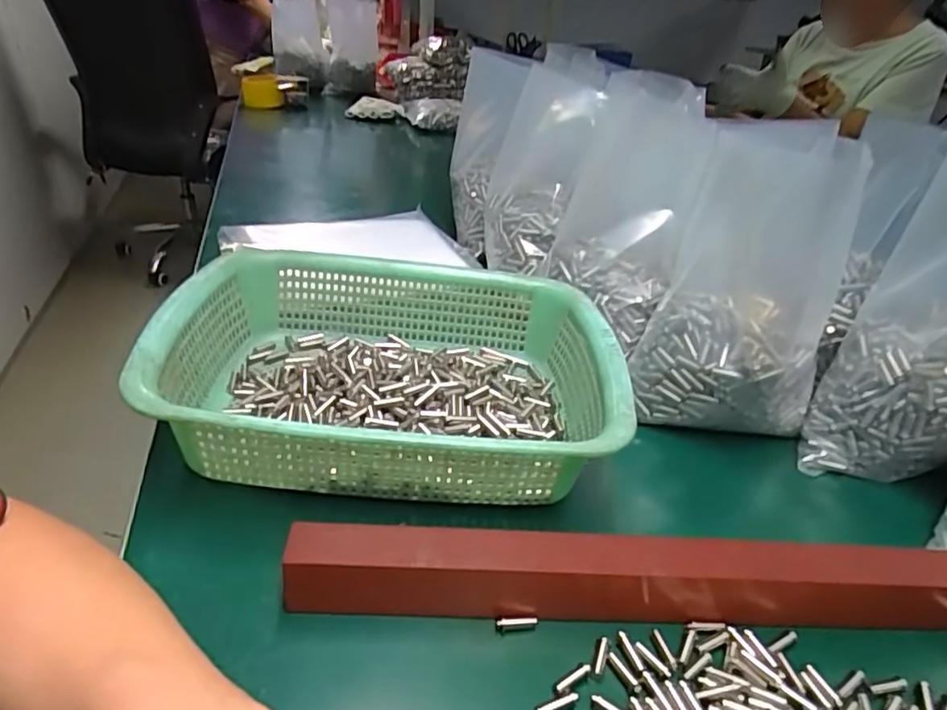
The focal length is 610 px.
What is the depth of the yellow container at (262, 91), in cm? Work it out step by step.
Endpoints: (240, 93), (283, 93)
Actual size: about 9.4 cm
Size in the image = 283 - 240 = 43 px
Distance from the camera = focal length * actual size / size in the image = 610 * 9.4 / 43 = 133.3 cm
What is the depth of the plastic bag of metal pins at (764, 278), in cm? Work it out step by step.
Endpoints: (787, 121), (706, 429)
Actual size: about 23.9 cm
Size in the image = sqrt((787 - 706)^2 + (429 - 121)^2) = 318 px
Distance from the camera = focal length * actual size / size in the image = 610 * 23.9 / 318 = 45.8 cm
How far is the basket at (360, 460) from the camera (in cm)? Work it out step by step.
Endpoints: (129, 354), (635, 406)
Actual size: about 35.5 cm
Size in the image = sqrt((635 - 129)^2 + (406 - 354)^2) = 509 px
Distance from the camera = focal length * actual size / size in the image = 610 * 35.5 / 509 = 42.5 cm
